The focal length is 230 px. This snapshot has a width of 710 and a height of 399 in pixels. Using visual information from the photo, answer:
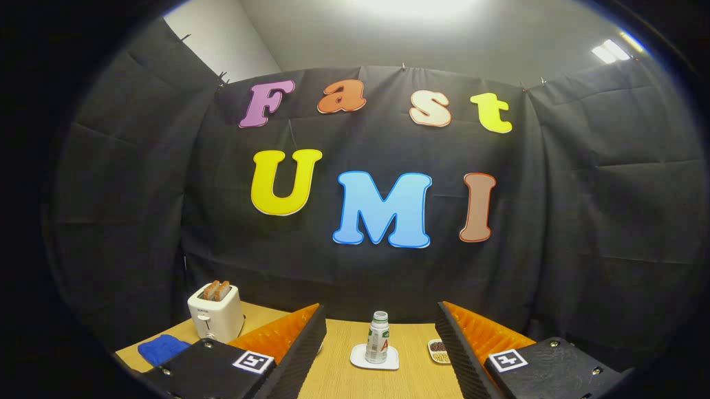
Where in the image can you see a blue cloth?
(161, 349)

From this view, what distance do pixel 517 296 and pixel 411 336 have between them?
0.449m

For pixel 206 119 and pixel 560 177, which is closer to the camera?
pixel 560 177

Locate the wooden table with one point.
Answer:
[406,389]

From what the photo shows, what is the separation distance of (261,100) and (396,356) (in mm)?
1403

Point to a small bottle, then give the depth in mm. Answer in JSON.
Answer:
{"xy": [377, 338], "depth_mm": 463}

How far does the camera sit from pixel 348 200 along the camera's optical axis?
83.9 centimetres

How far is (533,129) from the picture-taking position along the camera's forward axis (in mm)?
720

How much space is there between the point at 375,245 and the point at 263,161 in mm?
637

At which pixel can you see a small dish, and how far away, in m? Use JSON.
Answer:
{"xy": [437, 350], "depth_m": 0.494}

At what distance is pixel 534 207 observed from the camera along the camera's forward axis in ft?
2.159

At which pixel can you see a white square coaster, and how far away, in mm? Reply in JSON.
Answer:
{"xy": [358, 359], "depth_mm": 479}

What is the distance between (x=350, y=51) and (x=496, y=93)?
159.9 centimetres

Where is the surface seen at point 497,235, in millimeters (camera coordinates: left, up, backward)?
(-539, -150, -723)

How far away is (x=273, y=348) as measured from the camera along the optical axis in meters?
0.081

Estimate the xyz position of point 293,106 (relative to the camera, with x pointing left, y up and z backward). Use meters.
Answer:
(0.309, 0.519, -0.983)

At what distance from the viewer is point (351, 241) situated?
0.803 metres

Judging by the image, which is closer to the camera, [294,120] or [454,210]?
[454,210]

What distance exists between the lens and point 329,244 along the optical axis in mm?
822

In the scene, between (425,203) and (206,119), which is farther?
(206,119)

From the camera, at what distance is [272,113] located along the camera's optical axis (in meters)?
0.995

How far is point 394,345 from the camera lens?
1.839 feet
